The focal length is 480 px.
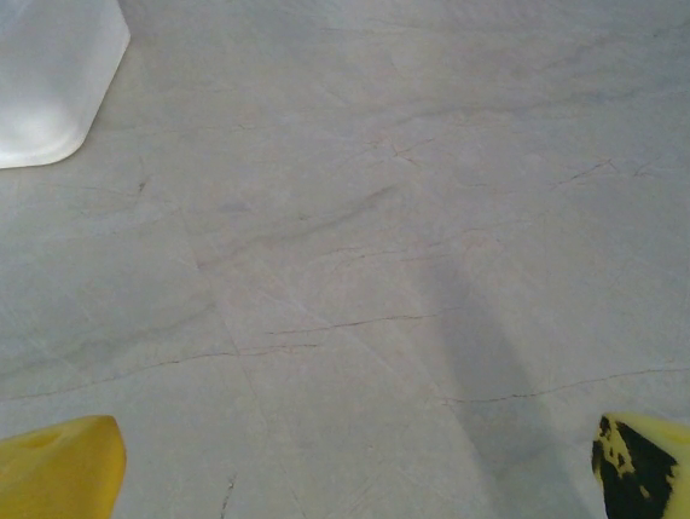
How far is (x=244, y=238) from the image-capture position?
0.207 metres

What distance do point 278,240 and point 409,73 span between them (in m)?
0.140

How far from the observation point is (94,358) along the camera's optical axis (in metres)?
0.176

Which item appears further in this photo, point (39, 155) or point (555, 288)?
point (39, 155)

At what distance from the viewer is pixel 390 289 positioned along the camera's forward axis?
0.609ft

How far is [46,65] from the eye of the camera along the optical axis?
0.726ft

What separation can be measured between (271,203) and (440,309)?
9.2 cm

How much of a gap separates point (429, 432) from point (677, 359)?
8.9 cm

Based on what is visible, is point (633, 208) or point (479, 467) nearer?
point (479, 467)

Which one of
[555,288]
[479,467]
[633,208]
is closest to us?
[479,467]

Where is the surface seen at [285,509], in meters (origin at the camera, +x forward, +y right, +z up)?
(0.141, -0.018, -0.075)

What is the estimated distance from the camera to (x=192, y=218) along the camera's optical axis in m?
0.217

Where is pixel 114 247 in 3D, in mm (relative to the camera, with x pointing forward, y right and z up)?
(210, -102, 5)

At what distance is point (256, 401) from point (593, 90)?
0.236 meters

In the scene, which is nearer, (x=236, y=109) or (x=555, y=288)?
(x=555, y=288)

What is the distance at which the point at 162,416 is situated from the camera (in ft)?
0.529

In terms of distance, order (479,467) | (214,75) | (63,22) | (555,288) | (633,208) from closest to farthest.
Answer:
1. (479,467)
2. (555,288)
3. (633,208)
4. (63,22)
5. (214,75)

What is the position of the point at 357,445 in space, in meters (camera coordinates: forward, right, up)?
(0.151, 0.004, -0.059)

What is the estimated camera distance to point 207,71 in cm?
29.3

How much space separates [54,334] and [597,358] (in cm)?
20.1

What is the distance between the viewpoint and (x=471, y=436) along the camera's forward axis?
15.0 centimetres

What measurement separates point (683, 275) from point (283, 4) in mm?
307

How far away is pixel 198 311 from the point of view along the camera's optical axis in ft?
0.610
